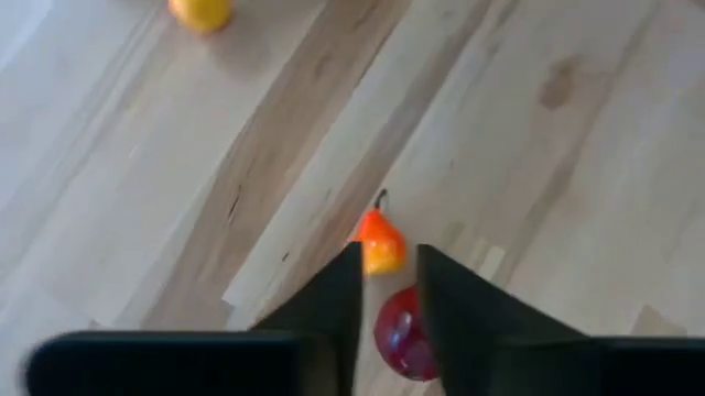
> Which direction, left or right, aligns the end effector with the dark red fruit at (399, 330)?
I'd say right.
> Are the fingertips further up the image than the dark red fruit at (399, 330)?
Yes.
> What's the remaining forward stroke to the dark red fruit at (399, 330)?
Close to 4.5 cm.
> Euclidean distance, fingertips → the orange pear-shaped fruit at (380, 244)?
7.8 cm away.
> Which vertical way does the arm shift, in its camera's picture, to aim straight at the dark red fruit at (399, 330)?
It has to go down to point at the dark red fruit at (399, 330).
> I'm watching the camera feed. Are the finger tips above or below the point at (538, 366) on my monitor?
The finger tips appear above the point at (538, 366) in the picture.
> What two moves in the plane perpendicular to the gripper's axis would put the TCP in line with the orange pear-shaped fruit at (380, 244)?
In gripper coordinates, pointing the fingers straight at the orange pear-shaped fruit at (380, 244) calls for a shift of 0.3 cm right and 3.0 cm down.
